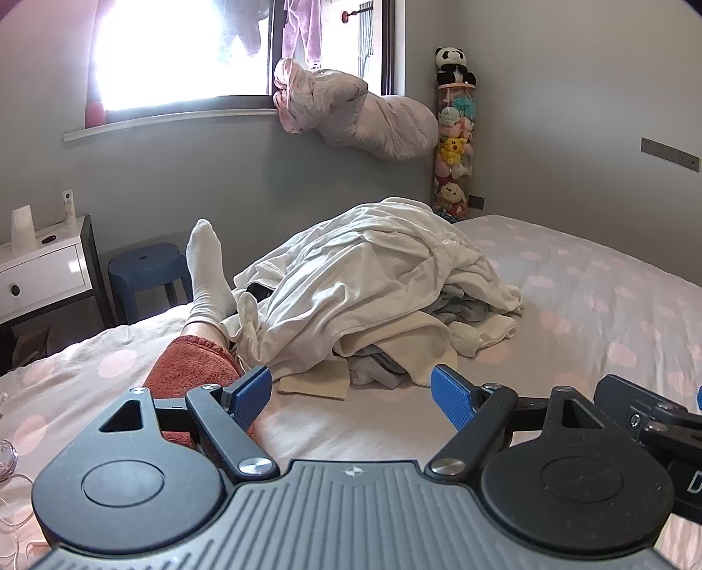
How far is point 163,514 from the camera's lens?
41 millimetres

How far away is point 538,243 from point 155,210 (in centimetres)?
139.2

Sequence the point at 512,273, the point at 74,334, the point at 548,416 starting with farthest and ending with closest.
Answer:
the point at 74,334 > the point at 512,273 > the point at 548,416

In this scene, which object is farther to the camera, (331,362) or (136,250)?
(136,250)

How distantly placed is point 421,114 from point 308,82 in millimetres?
866

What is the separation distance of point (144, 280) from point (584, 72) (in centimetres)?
247.8

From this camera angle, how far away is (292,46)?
6.748ft

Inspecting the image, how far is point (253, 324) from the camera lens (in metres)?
0.429

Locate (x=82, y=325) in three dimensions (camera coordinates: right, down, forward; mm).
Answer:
(-1050, 135, 942)

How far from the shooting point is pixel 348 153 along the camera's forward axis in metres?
1.632

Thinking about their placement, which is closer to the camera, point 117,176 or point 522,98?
point 117,176

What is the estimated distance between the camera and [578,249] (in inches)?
37.28

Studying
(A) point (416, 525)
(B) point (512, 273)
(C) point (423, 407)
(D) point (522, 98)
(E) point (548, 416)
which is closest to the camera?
(A) point (416, 525)

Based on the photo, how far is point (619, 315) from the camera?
1.766 ft

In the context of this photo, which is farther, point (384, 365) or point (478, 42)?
point (478, 42)

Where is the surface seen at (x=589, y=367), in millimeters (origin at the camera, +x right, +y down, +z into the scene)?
(371, 120, 408)

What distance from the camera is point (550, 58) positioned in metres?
1.401

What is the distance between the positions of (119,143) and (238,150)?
518mm

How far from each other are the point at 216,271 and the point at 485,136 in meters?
2.128

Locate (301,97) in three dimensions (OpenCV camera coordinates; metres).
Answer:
(-0.204, -0.762, 1.119)

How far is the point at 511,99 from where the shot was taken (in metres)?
1.719

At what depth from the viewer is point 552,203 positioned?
69.81 inches

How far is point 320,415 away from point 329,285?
0.529ft
